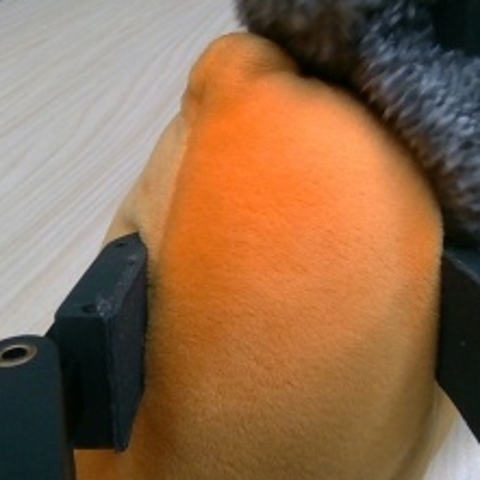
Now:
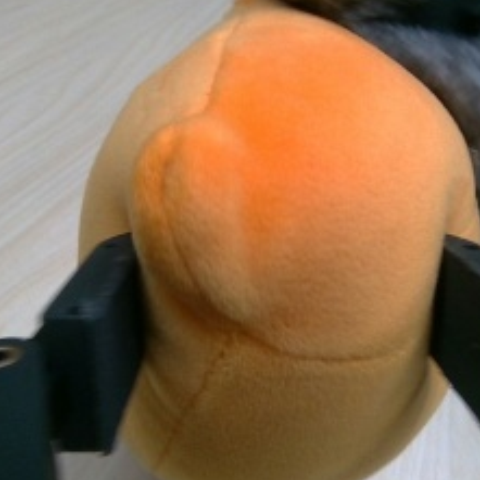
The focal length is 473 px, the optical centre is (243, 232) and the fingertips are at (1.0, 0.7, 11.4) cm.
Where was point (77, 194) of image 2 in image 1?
[95, 225]
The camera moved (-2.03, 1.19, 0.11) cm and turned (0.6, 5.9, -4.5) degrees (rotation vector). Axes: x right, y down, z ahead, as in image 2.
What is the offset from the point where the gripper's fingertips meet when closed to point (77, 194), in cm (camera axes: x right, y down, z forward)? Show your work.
Same point in image 1: (95, 225)
Lens distortion: small
Corrected for the turn = (95, 225) rotated by (-0.6, -5.9, 4.5) degrees = (40, 216)
Disparity in x = 40 - 77 = -37 px
Pixels from centre = 40 - 243 = -203 px
Depth = (focal length * move right - pixels from centre * move ahead) / disparity = (473 * (-2.03) - (-203) * 0.11) / (-37) = (-960.19 - (-22.33)) / (-37) = -937.86 / (-37) = 25.3 cm
Right of the camera = (x - centre x) * depth / focal length = (77 - 243) * 25.3 / 473 = -8.9 cm
Down from the camera = (y - centre y) * depth / focal length = (194 - 232) * 25.3 / 473 = -2.0 cm
Offset = (right, down, depth) - fingertips = (-8.9, -2.0, 25.3) - (1.0, 0.7, 11.4) = (-9.9, -2.7, 13.9) cm
Is that point where the fingertips would close? no
